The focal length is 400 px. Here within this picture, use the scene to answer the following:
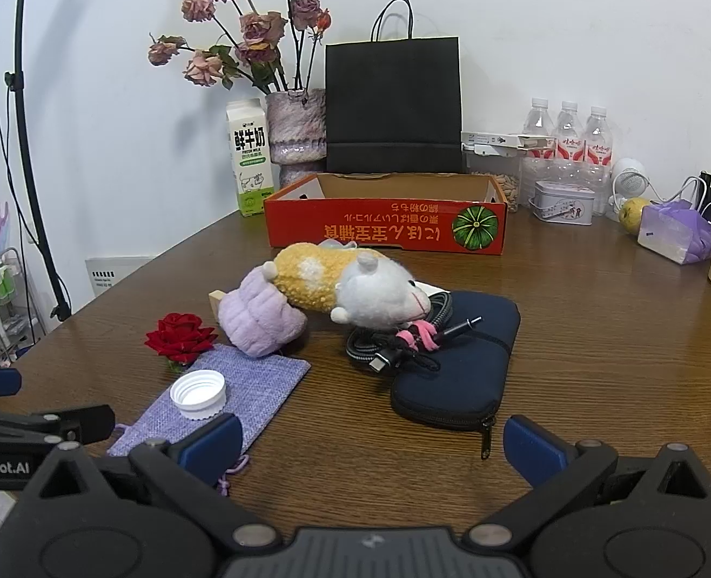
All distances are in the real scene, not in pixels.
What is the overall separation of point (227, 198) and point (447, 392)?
88.2 centimetres

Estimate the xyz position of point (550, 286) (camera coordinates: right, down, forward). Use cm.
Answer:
(22.0, -0.6, 41.7)

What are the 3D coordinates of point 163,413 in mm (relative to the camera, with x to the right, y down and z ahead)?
(-140, 87, 256)

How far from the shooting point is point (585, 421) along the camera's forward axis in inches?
9.00

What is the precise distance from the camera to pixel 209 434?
10.7cm

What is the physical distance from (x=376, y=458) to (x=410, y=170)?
0.595 meters

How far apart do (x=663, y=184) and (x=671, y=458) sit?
0.889 metres

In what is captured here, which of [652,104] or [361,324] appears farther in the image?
[652,104]

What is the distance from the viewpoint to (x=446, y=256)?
0.509 meters

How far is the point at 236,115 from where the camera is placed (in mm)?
711

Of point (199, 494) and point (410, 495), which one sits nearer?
point (199, 494)

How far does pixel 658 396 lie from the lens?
9.31 inches

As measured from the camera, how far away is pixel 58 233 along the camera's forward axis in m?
1.185

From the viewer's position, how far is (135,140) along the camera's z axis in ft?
3.177

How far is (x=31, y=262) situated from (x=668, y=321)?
6.456 ft

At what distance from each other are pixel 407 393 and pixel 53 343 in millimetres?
407

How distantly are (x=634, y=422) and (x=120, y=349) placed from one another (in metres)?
0.451

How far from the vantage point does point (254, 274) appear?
328mm

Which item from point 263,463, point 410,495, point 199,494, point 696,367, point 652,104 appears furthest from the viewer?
point 652,104

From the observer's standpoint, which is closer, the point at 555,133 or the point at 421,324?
the point at 421,324

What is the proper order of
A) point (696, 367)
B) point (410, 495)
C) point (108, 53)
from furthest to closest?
point (108, 53), point (696, 367), point (410, 495)

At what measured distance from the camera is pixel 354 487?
20.3 cm

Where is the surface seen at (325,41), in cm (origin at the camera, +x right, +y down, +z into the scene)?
(-7.0, -53.8, 75.3)
